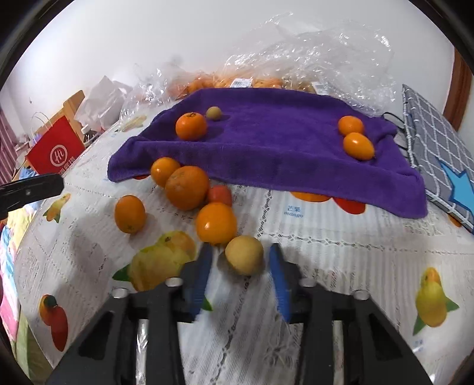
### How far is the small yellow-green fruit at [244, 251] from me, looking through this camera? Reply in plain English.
The depth is 4.2 inches.

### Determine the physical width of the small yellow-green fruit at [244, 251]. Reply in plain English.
Somewhere near 0.9 inches.

